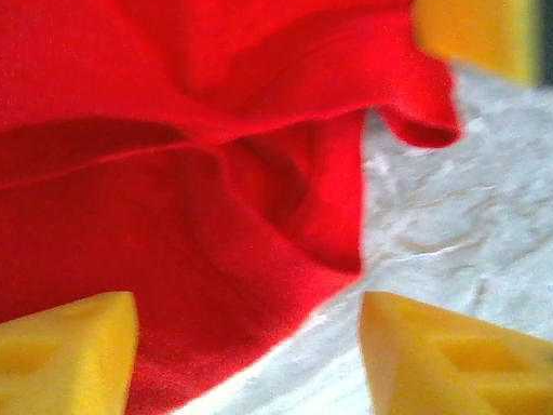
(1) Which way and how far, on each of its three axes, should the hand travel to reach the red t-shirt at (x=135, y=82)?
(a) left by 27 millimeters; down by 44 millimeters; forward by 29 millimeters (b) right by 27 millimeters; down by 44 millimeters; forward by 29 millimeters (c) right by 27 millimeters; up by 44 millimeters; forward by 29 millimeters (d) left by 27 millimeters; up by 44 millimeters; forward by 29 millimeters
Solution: (d)
